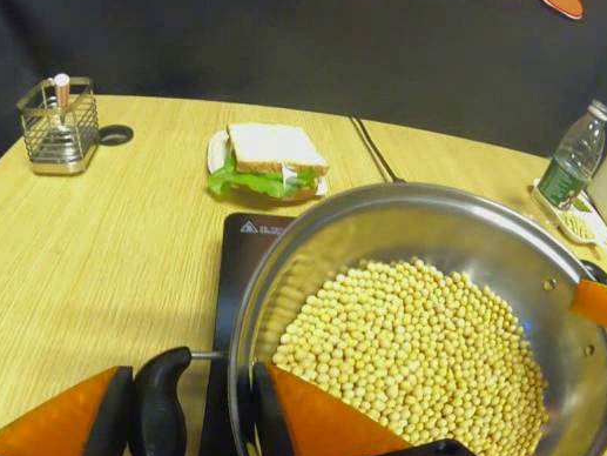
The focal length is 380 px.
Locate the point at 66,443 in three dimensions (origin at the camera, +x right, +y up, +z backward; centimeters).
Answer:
(-5.8, -7.1, -7.3)

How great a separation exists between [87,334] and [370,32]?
0.63 m

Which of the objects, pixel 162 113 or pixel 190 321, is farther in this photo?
pixel 162 113

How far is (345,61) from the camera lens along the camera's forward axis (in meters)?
0.59

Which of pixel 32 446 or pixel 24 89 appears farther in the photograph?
pixel 24 89

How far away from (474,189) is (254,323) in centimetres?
56.6

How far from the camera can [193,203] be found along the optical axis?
42.3 centimetres

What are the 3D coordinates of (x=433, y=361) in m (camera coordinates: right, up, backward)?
(0.092, -0.097, -0.224)

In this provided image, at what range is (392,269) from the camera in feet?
0.91

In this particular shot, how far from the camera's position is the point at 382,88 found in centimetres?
64.4

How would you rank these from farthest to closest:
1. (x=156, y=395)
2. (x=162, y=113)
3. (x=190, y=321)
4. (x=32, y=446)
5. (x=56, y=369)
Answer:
(x=162, y=113) → (x=190, y=321) → (x=56, y=369) → (x=156, y=395) → (x=32, y=446)

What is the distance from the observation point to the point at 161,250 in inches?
13.95

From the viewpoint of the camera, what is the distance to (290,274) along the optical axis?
0.700 ft

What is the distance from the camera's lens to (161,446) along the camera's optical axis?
0.335 ft

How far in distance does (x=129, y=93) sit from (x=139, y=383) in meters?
0.65

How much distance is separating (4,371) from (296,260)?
247 millimetres

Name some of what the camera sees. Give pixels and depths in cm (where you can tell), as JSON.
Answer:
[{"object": "pale wooden table", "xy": [20, 276], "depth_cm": 27.8}, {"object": "flat black induction cooktop", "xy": [242, 276]}, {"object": "white plate", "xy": [220, 156], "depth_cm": 46.5}, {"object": "wire mesh caddy", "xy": [58, 127]}]

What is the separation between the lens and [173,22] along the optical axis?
0.50 metres
